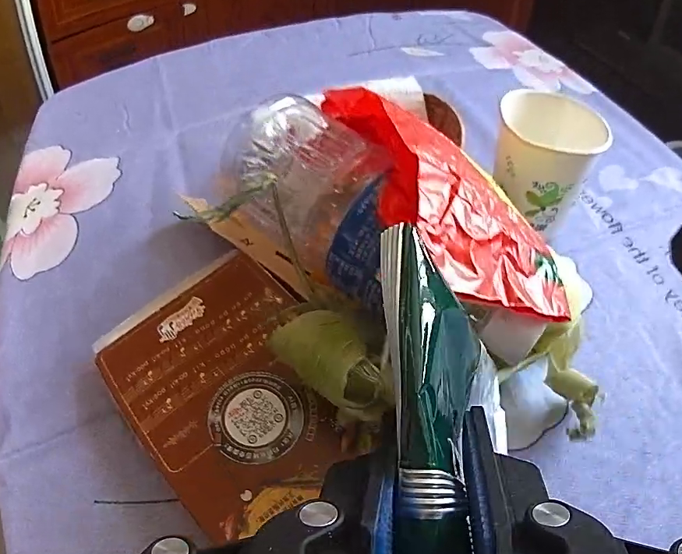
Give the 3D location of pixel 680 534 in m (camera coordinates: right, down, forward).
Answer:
(0.158, 0.125, 0.162)

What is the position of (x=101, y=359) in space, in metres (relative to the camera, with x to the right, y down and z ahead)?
(-0.119, 0.038, 0.212)

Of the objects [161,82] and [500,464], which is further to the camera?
[161,82]

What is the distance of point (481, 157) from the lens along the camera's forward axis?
1.135 feet

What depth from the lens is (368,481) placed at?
0.088 metres

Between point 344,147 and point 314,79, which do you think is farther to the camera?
point 314,79

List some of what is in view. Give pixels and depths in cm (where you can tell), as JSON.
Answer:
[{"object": "paper cup", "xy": [549, 158], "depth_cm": 23.4}, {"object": "brown booklet", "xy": [210, 376], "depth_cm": 20.5}, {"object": "red crinkled wrapper", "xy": [467, 213], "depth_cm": 15.9}, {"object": "crushed clear bottle", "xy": [295, 166]}]

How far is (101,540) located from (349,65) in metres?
0.437

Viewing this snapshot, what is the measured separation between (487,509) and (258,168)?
0.163m

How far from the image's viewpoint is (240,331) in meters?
0.220

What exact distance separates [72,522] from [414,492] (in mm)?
183

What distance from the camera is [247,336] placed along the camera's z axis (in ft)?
0.714

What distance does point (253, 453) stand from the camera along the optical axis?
0.597 ft

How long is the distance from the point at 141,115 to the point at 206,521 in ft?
1.168

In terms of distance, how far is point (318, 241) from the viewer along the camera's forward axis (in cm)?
18.4

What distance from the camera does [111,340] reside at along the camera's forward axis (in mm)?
228

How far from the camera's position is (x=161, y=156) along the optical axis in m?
0.350

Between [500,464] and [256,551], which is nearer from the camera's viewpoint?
[256,551]
